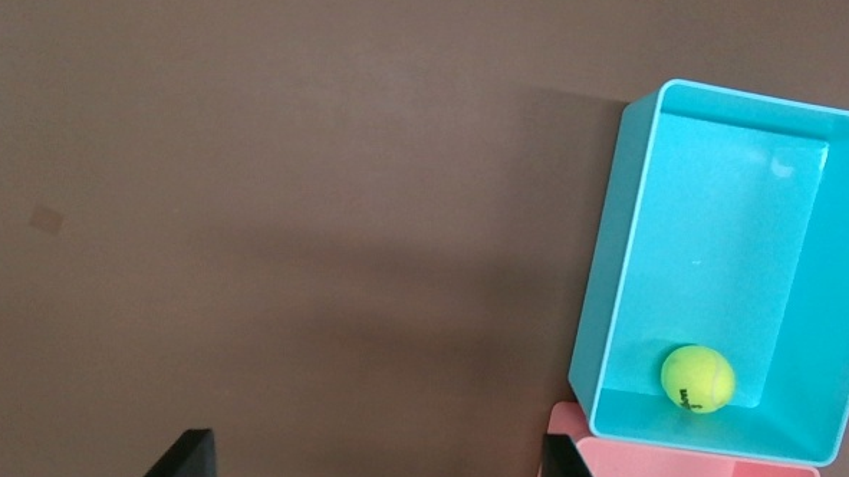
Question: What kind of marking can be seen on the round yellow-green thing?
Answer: Dark printed lettering

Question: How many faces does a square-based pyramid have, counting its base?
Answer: Five faces

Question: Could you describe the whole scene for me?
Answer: A turquoise bin holding a single tennis ball sits on a plain brown surface, with part of a pink container showing next to it. Soft shadows fall across the otherwise mostly empty surface, and two dark gripper tips poke in at the bottom edge.

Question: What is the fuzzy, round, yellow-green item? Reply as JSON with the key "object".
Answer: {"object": "tennis ball"}

Question: left or right to line up w/ the blue bin at pixel (604, 313)?
Answer: right

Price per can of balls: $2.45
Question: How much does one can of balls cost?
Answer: $2.45

